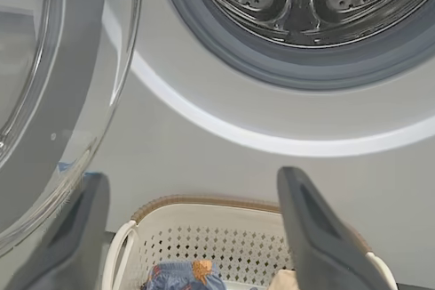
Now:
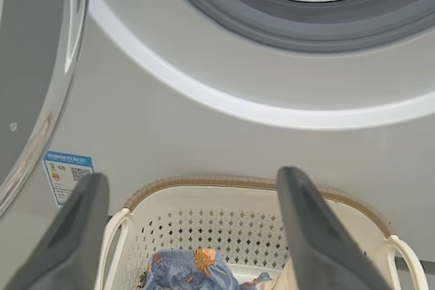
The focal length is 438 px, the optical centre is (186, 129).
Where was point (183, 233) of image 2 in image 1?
[180, 249]
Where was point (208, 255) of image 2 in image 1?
[205, 266]
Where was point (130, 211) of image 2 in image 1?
[136, 223]
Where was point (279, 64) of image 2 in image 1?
[274, 98]
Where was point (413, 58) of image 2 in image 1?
[387, 98]
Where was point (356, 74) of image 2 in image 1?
[339, 109]
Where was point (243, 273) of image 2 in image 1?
[234, 289]
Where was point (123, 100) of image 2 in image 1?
[136, 123]
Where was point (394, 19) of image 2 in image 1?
[371, 64]
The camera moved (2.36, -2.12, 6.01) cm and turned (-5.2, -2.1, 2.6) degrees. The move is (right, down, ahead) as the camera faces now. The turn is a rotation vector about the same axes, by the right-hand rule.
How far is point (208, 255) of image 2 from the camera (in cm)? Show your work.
In image 1: (205, 266)
Lens distortion: small
Corrected for the turn = (205, 266) rotated by (5.2, 2.1, -2.6) degrees = (226, 222)
Disparity in y = 222 - 255 = -33 px
Pixels from centre = 222 - 129 = 93 px
Depth = (focal length * move down - pixels from centre * move ahead) / disparity = (438 * (-2.12) - 93 * 6.01) / (-33) = (-928.56 - 558.93) / (-33) = -1487.49 / (-33) = 45.1 cm
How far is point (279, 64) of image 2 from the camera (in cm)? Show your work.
In image 1: (274, 98)
Lens distortion: small
Corrected for the turn = (274, 98) rotated by (5.2, 2.1, -2.6) degrees = (289, 53)
Disparity in y = 53 - 64 = -11 px
Pixels from centre = 53 - 129 = -76 px
Depth = (focal length * move down - pixels from centre * move ahead) / disparity = (438 * (-2.12) - (-76) * 6.01) / (-11) = (-928.56 - (-456.76)) / (-11) = -471.8 / (-11) = 42.9 cm
